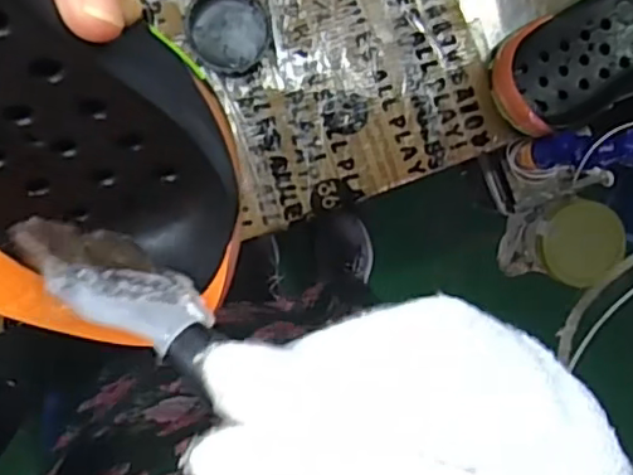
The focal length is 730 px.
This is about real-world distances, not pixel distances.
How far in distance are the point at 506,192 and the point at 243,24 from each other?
273 millimetres

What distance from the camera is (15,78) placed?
18.1cm

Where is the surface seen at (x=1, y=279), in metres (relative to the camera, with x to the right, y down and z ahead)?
(-0.091, 0.012, 0.218)

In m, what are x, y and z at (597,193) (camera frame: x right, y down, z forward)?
(0.485, -0.076, 1.237)

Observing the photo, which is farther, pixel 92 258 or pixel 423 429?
pixel 92 258

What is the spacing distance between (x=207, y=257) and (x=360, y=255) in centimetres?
104.2

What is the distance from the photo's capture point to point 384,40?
21.91 inches

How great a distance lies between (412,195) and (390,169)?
686 millimetres

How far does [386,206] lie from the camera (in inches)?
49.93

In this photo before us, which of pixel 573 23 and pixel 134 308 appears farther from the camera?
pixel 573 23

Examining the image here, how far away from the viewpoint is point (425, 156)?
567 mm

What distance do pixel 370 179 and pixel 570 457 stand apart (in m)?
0.409

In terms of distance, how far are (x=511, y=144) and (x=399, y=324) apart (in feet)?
1.365

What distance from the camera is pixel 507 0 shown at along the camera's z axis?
1.835ft

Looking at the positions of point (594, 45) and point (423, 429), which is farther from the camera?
point (594, 45)

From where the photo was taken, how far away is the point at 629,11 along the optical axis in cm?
54.8

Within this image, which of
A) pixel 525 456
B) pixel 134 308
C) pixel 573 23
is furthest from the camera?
pixel 573 23

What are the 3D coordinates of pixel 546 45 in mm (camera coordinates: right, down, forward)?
(174, -144, 541)

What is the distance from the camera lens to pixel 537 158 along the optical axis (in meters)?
0.550

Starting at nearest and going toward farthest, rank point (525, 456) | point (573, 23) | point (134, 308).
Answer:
point (525, 456) → point (134, 308) → point (573, 23)

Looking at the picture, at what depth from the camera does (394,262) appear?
1.279m

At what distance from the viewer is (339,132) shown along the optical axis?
1.849 feet

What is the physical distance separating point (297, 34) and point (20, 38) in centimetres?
39.9
